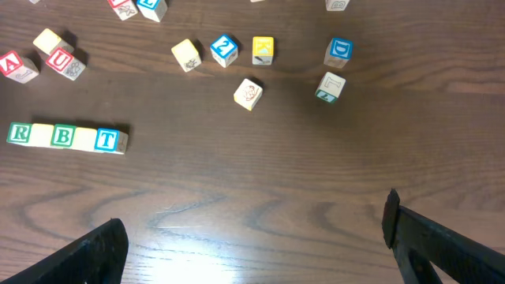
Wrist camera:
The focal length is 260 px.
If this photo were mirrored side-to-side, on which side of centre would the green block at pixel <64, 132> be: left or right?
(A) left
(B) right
(B)

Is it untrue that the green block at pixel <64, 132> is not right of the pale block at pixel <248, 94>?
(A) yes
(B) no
(B)

